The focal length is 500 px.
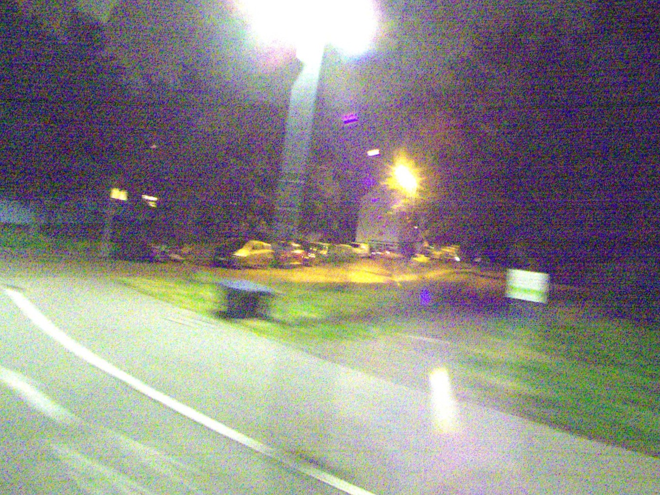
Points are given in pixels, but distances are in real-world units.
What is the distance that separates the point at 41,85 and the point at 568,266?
2454 centimetres

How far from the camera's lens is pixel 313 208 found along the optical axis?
5424 cm

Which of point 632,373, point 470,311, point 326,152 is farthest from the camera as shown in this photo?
point 326,152

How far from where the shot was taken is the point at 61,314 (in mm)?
8076

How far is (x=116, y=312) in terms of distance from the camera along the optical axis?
888 centimetres

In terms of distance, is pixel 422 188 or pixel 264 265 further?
pixel 422 188

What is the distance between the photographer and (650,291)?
1234cm

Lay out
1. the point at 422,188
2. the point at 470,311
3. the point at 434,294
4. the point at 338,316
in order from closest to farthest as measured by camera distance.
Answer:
the point at 338,316
the point at 470,311
the point at 434,294
the point at 422,188

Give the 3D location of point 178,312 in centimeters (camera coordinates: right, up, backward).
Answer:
(-281, -117, -983)

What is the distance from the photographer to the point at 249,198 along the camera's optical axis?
32.7 metres

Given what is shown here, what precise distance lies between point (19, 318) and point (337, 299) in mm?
7523

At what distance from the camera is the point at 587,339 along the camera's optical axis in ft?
35.1

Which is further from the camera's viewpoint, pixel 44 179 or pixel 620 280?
pixel 44 179

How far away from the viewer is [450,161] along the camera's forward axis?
1466 inches

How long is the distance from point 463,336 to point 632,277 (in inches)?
219

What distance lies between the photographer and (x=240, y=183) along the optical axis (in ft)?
105

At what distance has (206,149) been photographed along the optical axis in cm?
2786

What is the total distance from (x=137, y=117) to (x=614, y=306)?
26823 millimetres

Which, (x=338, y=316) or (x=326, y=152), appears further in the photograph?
(x=326, y=152)

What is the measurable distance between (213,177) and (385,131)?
3066cm

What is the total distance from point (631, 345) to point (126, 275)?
14.3 metres

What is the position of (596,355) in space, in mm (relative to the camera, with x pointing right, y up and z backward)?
(5208, -2029, -9206)

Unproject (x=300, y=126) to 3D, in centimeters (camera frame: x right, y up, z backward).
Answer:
(-49, 206, -903)
